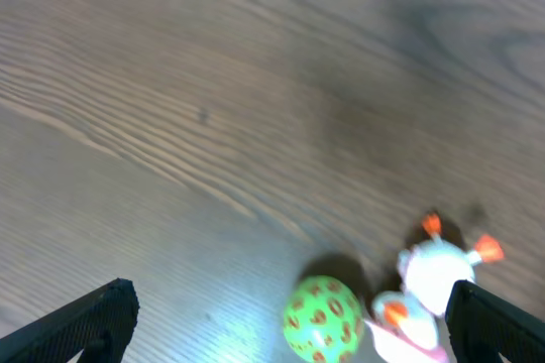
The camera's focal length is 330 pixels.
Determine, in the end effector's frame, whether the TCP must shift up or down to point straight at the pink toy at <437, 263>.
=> Move the gripper down.
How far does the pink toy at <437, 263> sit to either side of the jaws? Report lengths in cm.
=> Estimate: 12.0 centimetres to the right.
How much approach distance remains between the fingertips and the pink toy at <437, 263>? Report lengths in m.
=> Around 0.132 metres to go.
